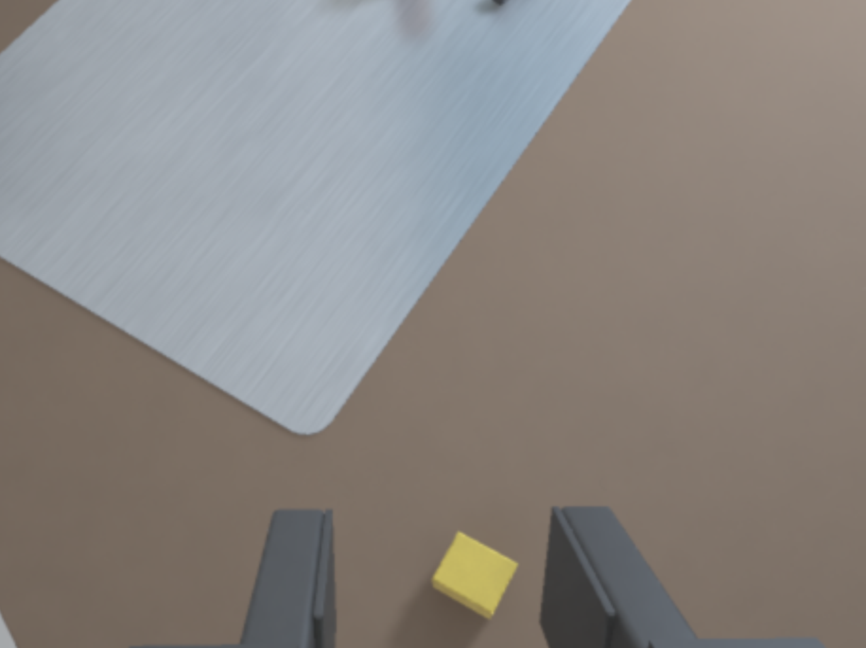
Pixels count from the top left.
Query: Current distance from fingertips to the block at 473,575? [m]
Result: 0.160 m
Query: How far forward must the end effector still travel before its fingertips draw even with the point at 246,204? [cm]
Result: 29.9 cm
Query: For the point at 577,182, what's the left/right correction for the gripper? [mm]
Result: 100 mm to the right
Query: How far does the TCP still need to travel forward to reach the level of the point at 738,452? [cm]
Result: 16.8 cm
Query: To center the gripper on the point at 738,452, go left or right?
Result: right
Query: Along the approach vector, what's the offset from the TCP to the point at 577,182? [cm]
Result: 28.2 cm
